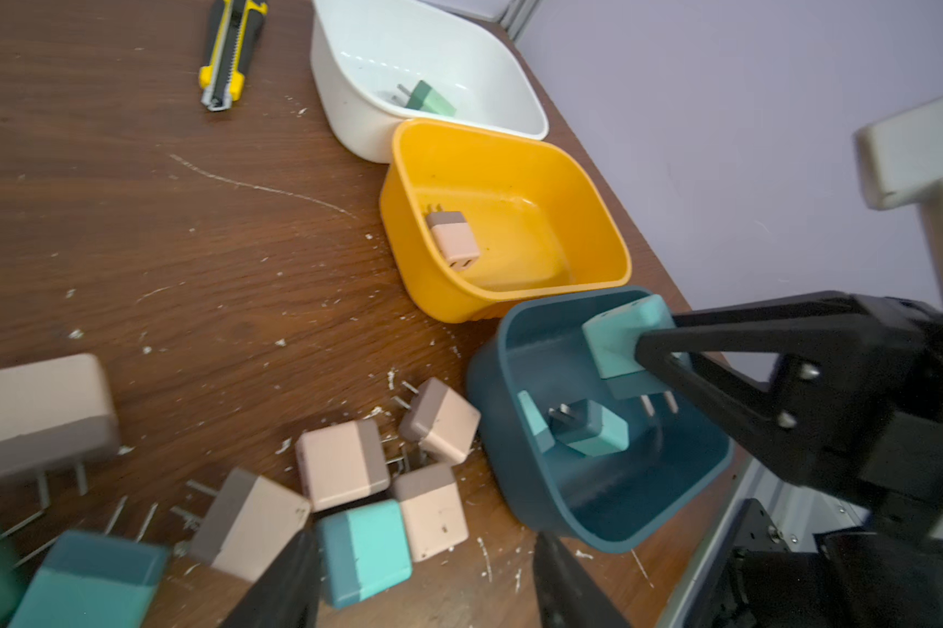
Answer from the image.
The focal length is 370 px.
[request] Please report the distance between the lens and the yellow bin seen at [520, 190]. I need it in mm.
[reply] 428 millimeters
[request] Compared with the jaws, is the yellow bin seen at [520, 190] on the left or the right?
[reply] Right
[request] In this wrist-cam shot, should you move up or down to point straight at the yellow bin seen at [520, 190]?
[reply] Up
